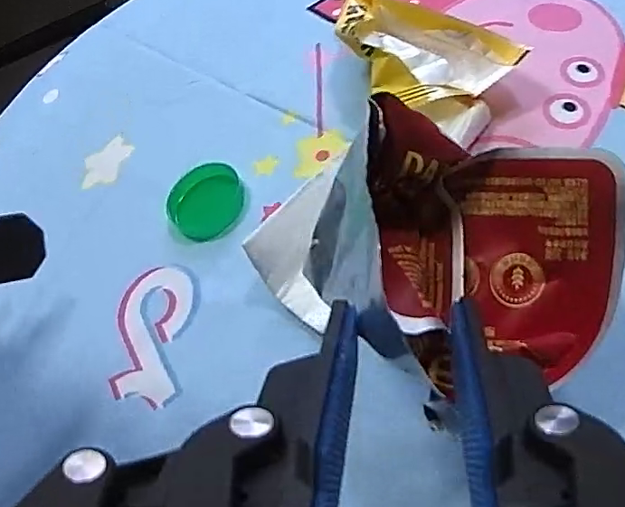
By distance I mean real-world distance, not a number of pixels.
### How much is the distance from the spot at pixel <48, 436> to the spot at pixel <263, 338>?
0.107 meters

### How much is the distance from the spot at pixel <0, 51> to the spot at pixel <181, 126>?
0.871 meters

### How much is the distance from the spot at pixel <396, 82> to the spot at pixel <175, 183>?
0.120 meters

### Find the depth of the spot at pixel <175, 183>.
0.269 meters

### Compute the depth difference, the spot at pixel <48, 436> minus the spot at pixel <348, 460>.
0.039 meters

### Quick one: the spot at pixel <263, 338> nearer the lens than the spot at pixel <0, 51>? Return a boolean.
True

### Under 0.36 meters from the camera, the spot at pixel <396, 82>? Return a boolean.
True

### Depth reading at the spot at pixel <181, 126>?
0.295 meters

